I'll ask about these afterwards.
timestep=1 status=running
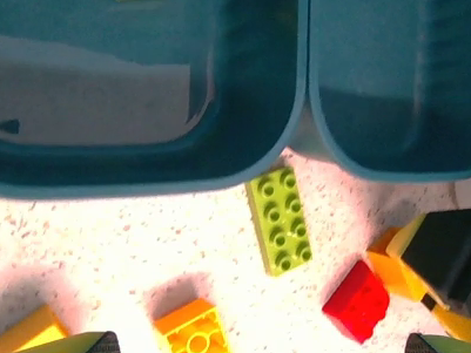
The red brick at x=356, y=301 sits 0.301m from the camera.
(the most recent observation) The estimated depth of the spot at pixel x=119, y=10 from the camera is 0.234m.
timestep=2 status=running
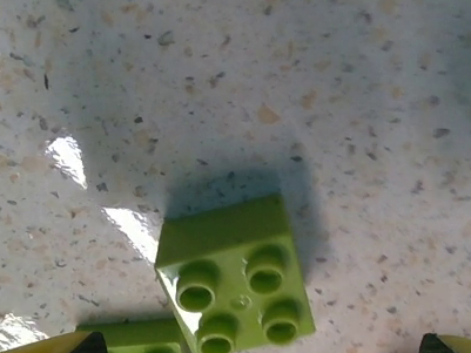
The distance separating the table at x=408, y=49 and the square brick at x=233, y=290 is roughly 0.067m.
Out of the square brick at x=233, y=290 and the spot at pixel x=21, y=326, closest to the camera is the square brick at x=233, y=290.
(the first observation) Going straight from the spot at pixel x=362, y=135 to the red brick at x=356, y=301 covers 0.113m.
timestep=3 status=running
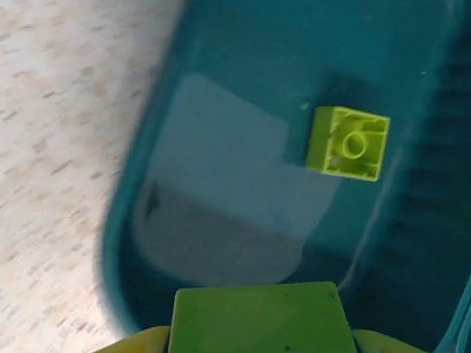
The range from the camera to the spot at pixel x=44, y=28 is 0.191m.
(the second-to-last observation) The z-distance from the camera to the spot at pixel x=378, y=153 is 0.111m.
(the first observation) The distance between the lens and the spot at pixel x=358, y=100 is 0.311m.
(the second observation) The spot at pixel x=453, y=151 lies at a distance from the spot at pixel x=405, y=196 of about 0.016m.
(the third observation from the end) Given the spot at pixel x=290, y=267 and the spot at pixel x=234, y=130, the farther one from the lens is the spot at pixel x=290, y=267.
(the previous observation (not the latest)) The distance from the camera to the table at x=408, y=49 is 0.100m.
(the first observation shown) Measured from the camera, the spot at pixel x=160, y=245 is 0.253m away.
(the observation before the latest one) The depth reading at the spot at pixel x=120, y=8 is 0.096m.
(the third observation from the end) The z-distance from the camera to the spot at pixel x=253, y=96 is 0.238m.
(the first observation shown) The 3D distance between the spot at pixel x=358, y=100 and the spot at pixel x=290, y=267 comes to 0.124m.
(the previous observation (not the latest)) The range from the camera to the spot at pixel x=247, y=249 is 0.100m.
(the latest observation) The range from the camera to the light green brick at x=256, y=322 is 0.079m.
